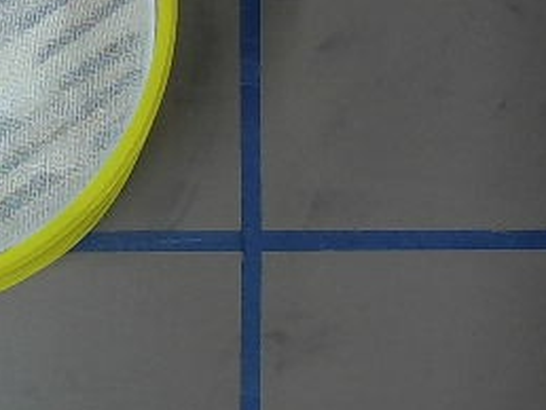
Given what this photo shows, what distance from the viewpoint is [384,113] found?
18.97 inches

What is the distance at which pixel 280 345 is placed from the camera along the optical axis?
0.485m

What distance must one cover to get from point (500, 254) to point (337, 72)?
4.76 inches

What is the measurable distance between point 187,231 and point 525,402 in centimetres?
18.9

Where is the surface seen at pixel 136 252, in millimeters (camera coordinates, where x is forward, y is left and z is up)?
(474, 66, -23)

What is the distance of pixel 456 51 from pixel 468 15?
0.062 feet

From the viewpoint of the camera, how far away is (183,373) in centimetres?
48.1

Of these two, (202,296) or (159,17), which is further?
(202,296)

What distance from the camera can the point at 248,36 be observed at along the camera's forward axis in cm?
47.2

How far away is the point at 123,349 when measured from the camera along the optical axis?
477 millimetres

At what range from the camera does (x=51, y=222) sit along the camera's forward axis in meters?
0.370

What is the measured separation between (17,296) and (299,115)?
163mm

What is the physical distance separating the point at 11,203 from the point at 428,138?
0.206 m

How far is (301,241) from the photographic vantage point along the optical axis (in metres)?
0.482

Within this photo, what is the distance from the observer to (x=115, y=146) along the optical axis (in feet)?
1.241

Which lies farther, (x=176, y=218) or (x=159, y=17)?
(x=176, y=218)

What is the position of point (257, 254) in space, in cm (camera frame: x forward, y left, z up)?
(48.0, 0.8, -2.4)

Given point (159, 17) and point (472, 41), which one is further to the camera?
point (472, 41)

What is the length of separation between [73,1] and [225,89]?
0.106 metres

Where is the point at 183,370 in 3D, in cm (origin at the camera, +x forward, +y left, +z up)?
(48.1, 4.4, -8.1)

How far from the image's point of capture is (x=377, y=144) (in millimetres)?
483
